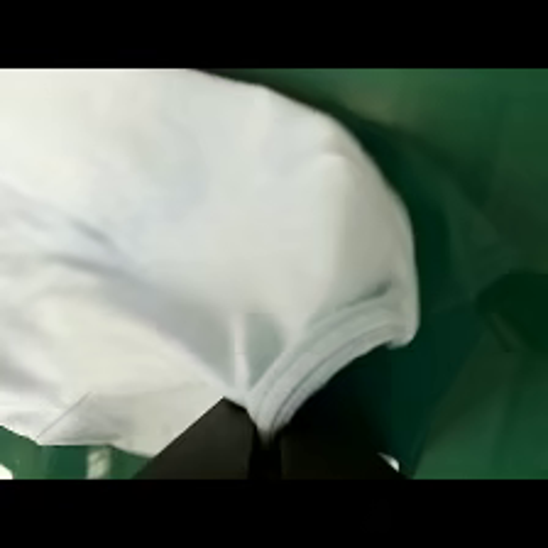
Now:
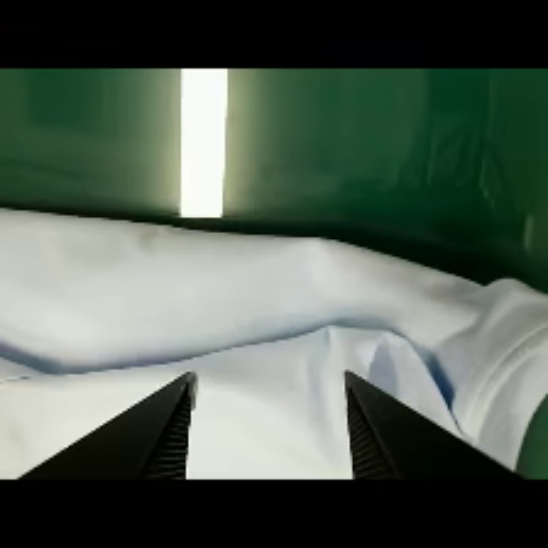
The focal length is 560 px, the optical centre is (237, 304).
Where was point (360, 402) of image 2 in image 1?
on the gripper
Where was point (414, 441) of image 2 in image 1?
on the gripper
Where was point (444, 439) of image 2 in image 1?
on the gripper
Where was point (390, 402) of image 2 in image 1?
on the gripper
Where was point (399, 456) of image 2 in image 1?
on the gripper
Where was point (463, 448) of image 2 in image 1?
on the gripper
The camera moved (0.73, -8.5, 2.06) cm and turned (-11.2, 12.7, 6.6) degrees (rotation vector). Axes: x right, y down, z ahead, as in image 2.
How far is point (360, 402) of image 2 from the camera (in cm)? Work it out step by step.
Same point in image 1: it moves with the camera, so can't triangulate
Depth ≈ 14.1 cm
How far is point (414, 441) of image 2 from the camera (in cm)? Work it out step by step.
Same point in image 1: it moves with the camera, so can't triangulate
Depth ≈ 11.7 cm
